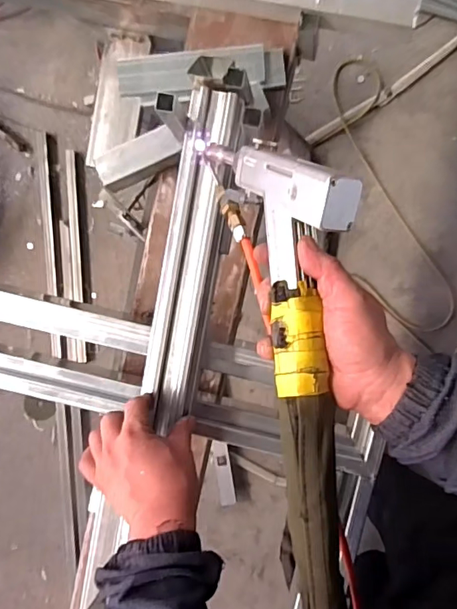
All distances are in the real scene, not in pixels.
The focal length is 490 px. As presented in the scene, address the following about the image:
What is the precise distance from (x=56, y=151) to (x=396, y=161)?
0.918 meters

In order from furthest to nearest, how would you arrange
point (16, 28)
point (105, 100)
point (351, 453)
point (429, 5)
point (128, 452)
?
point (16, 28) → point (429, 5) → point (105, 100) → point (351, 453) → point (128, 452)

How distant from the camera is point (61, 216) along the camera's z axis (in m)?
1.411

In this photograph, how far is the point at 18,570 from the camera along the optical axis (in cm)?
141.9

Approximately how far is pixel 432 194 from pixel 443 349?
41.3 cm

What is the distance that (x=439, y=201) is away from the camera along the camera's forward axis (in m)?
1.297

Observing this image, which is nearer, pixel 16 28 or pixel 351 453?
pixel 351 453

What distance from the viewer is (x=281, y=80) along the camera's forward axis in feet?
2.234

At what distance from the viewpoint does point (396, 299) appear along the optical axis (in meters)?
1.320

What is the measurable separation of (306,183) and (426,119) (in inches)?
44.04

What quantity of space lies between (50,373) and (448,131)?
116.1 centimetres

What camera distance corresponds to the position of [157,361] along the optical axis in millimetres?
562

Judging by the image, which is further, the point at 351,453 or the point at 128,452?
the point at 351,453

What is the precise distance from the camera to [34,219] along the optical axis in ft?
4.694

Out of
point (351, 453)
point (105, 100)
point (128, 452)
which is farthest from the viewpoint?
point (105, 100)

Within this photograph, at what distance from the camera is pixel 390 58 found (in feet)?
4.331

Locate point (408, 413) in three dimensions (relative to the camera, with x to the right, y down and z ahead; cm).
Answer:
(14.1, 8.5, 36.8)

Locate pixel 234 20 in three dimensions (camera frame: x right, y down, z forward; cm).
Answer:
(1.3, -38.1, 70.3)

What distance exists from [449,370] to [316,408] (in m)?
0.108

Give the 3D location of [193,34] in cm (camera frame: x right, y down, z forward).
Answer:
(-4.3, -37.0, 72.0)

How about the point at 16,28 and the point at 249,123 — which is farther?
the point at 16,28

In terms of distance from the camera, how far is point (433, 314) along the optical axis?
128.4 centimetres

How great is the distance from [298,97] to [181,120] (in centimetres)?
90.7
